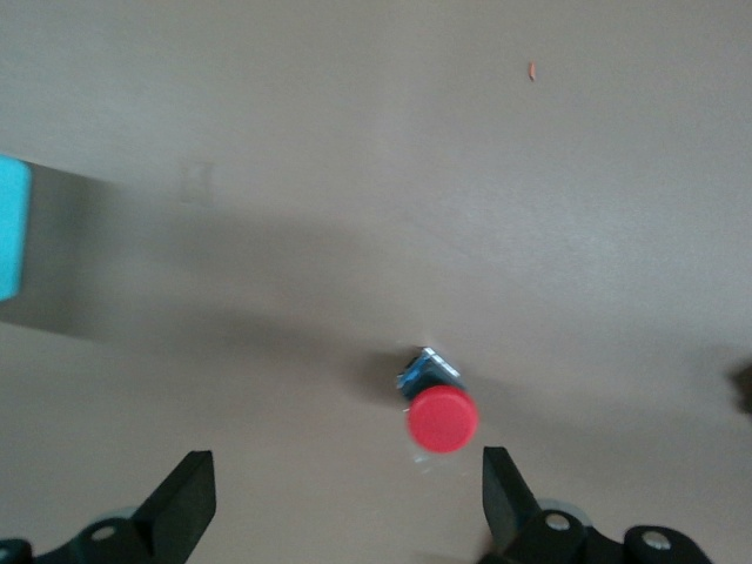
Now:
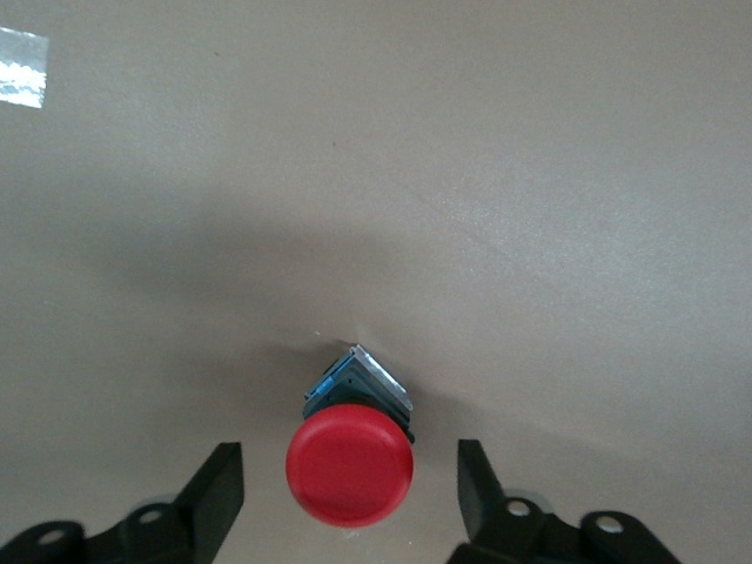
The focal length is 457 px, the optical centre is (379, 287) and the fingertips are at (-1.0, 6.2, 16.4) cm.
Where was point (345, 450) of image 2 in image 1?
[440, 411]
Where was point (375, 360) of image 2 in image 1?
[440, 357]
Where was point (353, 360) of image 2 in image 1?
[428, 358]
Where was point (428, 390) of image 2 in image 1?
[474, 374]
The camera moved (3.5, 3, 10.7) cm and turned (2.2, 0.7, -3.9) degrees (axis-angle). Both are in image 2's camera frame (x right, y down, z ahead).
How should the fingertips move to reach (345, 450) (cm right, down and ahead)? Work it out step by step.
Same point in image 1: (440, 411)
Lens distortion: small
With the camera's turn undone = (440, 411) rotated by (-2.2, -0.7, 3.9) degrees = (426, 434)
Parallax in x = 426 - 345 = 81 px
Pixels from centre = 426 - 379 = 47 px
Depth = (focal length * move right - pixels from centre * move ahead) / parallax = (457 * 3.5 - 47 * 10.7) / 81 = (1599.5 - 502.9) / 81 = 1096.6 / 81 = 13.5 cm
Right of the camera = (x - centre x) * depth / focal length = (345 - 379) * 13.5 / 457 = -1.0 cm
Down from the camera = (y - centre y) * depth / focal length = (450 - 287) * 13.5 / 457 = 4.8 cm
From the fingertips = (right, down, depth) - fingertips = (-1.0, 4.8, 13.5) - (-1.0, 6.2, 16.4) = (0.0, -1.4, -2.9) cm
Between the fingers? maybe
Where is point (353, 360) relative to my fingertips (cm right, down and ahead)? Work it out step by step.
Same point in image 1: (428, 358)
Lens distortion: small
With the camera's turn undone = (428, 358) rotated by (-2.2, -0.7, 3.9) degrees = (417, 379)
Parallax in x = 417 - 353 = 64 px
Pixels from centre = 417 - 379 = 38 px
Depth = (focal length * move right - pixels from centre * move ahead) / parallax = (457 * 3.5 - 38 * 10.7) / 64 = (1599.5 - 406.6) / 64 = 1192.9 / 64 = 18.6 cm
Right of the camera = (x - centre x) * depth / focal length = (353 - 379) * 18.6 / 457 = -1.1 cm
Down from the camera = (y - centre y) * depth / focal length = (360 - 287) * 18.6 / 457 = 3.0 cm
From the fingertips = (right, down, depth) - fingertips = (-1.1, 3.0, 18.6) - (-1.0, 6.2, 16.4) = (-0.1, -3.2, 2.2) cm
Between the fingers? no
